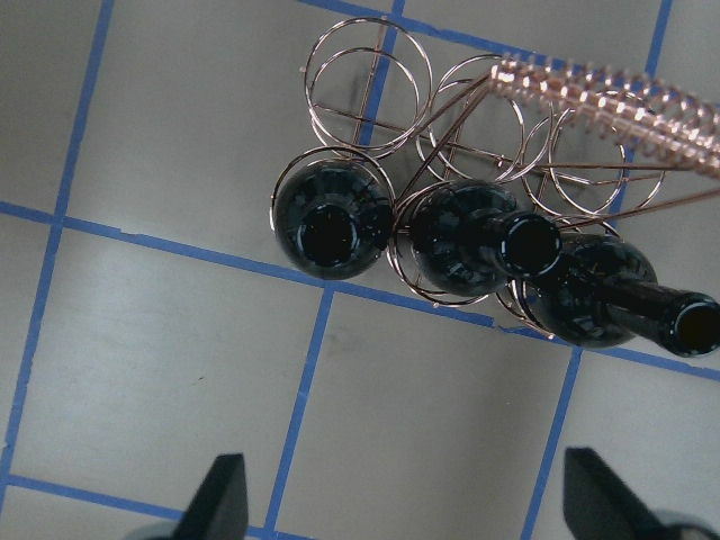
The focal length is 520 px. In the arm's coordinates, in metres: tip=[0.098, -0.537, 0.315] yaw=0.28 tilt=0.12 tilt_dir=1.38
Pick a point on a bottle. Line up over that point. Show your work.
Bottle: at (474, 241)
Where the gripper would land: (359, 331)
Offset right in the image ≈ 0.054 m
Offset up in the image ≈ 0.071 m
Image right, in the arm's axes = (cos(yaw), sin(yaw)) = (cos(0.28), sin(0.28)) = (0.961, 0.276)
Image up, in the arm's axes = (-sin(yaw), cos(yaw)) = (-0.276, 0.961)
Move = offset right * image right + offset up * image up = 0.054 * (0.961, 0.276) + 0.071 * (-0.276, 0.961) = (0.032, 0.083) m
New position = tip + move = (0.098, -0.537) + (0.032, 0.083) = (0.130, -0.454) m
Distance to move = sqrt(0.032^2 + 0.083^2) = 0.089 m
Lined up before the move (within 0.02 m)? 0.089 >= 0.02, so no
